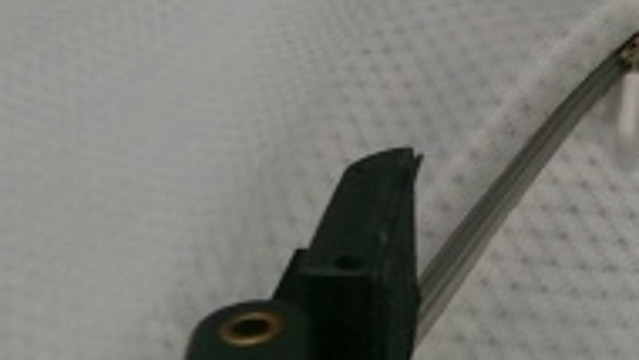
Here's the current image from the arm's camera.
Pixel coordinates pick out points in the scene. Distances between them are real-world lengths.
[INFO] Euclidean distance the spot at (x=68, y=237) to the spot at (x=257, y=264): 0.062 metres
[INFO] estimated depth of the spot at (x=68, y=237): 0.231 metres
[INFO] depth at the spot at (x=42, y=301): 0.216 metres
